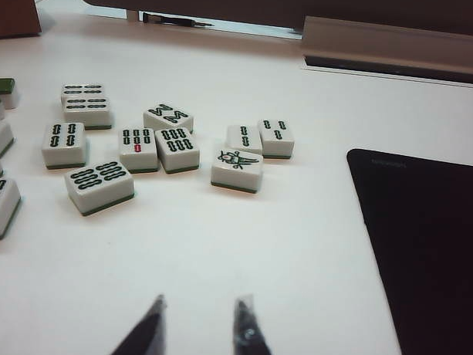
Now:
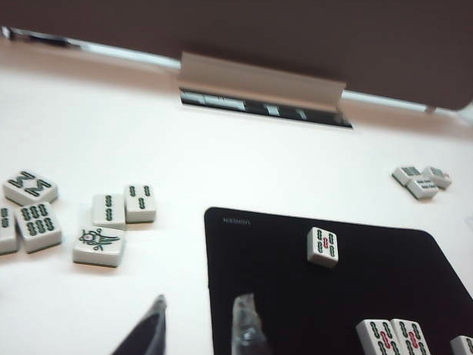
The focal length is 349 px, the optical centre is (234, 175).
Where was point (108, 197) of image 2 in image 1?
[243, 128]
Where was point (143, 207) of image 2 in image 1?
[279, 137]
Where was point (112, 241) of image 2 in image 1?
[251, 163]
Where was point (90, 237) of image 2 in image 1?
[229, 157]
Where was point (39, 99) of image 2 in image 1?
[171, 62]
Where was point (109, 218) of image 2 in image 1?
[246, 144]
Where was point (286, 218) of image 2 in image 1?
[451, 164]
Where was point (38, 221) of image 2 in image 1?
[178, 140]
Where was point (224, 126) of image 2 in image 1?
[355, 83]
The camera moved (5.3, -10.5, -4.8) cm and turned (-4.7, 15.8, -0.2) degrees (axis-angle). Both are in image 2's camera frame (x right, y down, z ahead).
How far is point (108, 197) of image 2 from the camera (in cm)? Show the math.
Match in image 1: (243, 128)
Lens distortion: small
Corrected for the turn = (243, 128) rotated by (4.7, -15.8, 0.2) degrees = (144, 96)
Parallax in y = 96 − 197 = -101 px
Pixels from centre = 96 − 175 = -79 px
Depth = (focal length × move down − pixels from centre × move ahead) / parallax = (349 × (-10.5) − (-79) × (-4.8)) / (-101) = (-3664.5 − 379.2) / (-101) = -4043.7 / (-101) = 40.0 cm
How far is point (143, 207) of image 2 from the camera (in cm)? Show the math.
Match in image 1: (279, 137)
Lens distortion: small
Corrected for the turn = (279, 137) rotated by (4.7, -15.8, 0.2) degrees = (182, 107)
Parallax in y = 107 − 207 = -100 px
Pixels from centre = 107 − 175 = -68 px
Depth = (focal length × move down − pixels from centre × move ahead) / parallax = (349 × (-10.5) − (-68) × (-4.8)) / (-100) = (-3664.5 − 326.4) / (-100) = -3990.9 / (-100) = 39.9 cm
